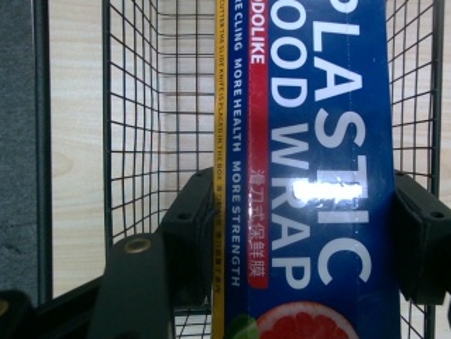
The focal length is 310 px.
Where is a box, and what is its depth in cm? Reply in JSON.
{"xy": [306, 286], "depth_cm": 7.5}
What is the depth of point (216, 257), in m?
0.078
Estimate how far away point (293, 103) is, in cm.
8.3
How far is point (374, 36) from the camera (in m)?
0.089
